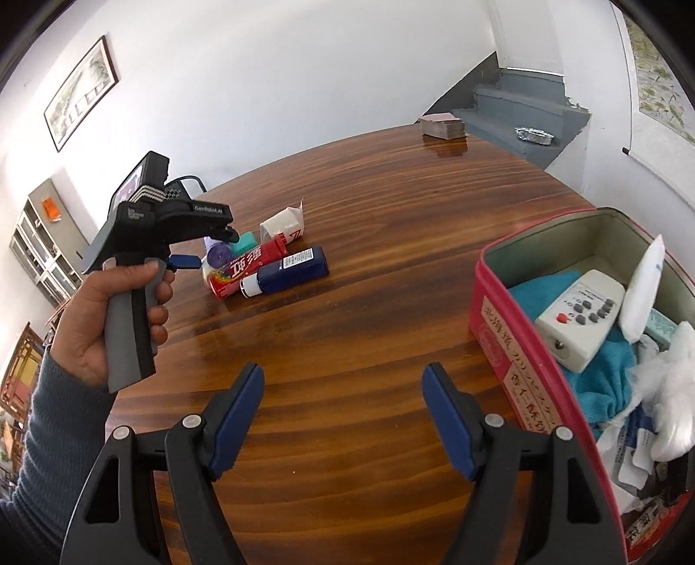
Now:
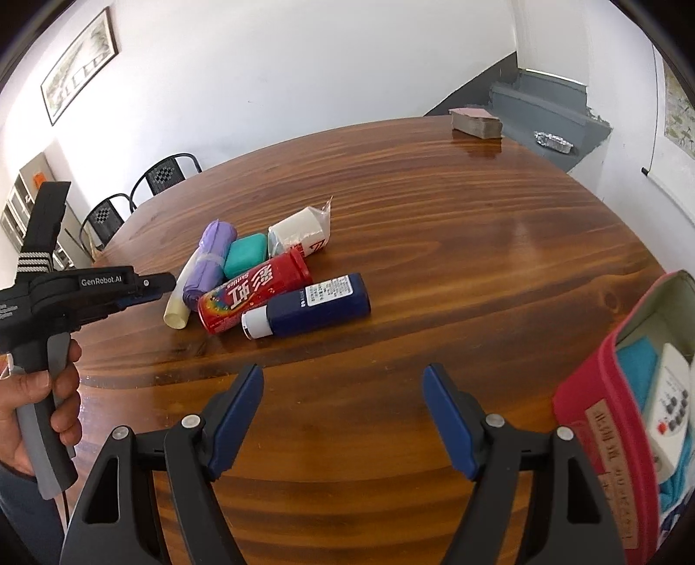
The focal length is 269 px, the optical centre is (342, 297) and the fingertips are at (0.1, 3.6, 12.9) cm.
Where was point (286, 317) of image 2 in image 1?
[270, 277]
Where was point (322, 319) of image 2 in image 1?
[295, 279]
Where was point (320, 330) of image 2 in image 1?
[294, 286]
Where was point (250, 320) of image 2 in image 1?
[246, 284]
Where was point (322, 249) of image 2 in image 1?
[300, 237]
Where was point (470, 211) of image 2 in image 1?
[417, 199]
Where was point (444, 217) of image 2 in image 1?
[395, 205]
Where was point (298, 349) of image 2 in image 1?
[280, 301]
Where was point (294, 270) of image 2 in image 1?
[277, 250]
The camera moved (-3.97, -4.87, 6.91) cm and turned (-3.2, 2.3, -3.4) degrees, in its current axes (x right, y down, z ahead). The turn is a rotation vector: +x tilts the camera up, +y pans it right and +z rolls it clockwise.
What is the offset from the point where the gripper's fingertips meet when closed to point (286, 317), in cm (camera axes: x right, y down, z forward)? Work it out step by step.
Same point in image 1: (270, 277)
Lens distortion: small
With the camera's turn undone = (270, 277) rotated by (3.2, -2.3, 3.4) degrees = (260, 257)
Disparity in y = 257 - 317 = -60 px
Pixels from centre = 257 - 297 = -40 px
Depth = (focal length · move down - pixels from centre · move ahead) / disparity = (269 · (-4.87) - (-40) · 6.91) / (-60) = (-1310.03 - (-276.4)) / (-60) = -1033.63 / (-60) = 17.2 cm
Right of the camera = (x - centre x) · depth / focal length = (286 - 342) · 17.2 / 269 = -3.6 cm
Down from the camera = (y - centre y) · depth / focal length = (317 - 297) · 17.2 / 269 = 1.3 cm
Offset = (right, down, depth) - fingertips = (-3.6, 1.3, 17.2) - (0.1, 3.6, 12.9) = (-3.7, -2.3, 4.3) cm
Is that point where the fingertips would close? no
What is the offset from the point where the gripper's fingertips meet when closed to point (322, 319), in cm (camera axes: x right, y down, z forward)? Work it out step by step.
Same point in image 1: (295, 279)
Lens distortion: small
With the camera's turn undone = (295, 279) rotated by (3.2, -2.3, 3.4) degrees = (285, 261)
Disparity in y = 261 - 319 = -58 px
Pixels from centre = 261 - 297 = -36 px
Depth = (focal length · move down - pixels from centre · move ahead) / disparity = (269 · (-4.87) - (-36) · 6.91) / (-58) = (-1310.03 - (-248.76)) / (-58) = -1061.27 / (-58) = 18.3 cm
Right of the camera = (x - centre x) · depth / focal length = (322 - 342) · 18.3 / 269 = -1.4 cm
Down from the camera = (y - centre y) · depth / focal length = (319 - 297) · 18.3 / 269 = 1.5 cm
Offset = (right, down, depth) - fingertips = (-1.4, 1.5, 18.3) - (0.1, 3.6, 12.9) = (-1.5, -2.1, 5.4) cm
Is that point where the fingertips would close? no
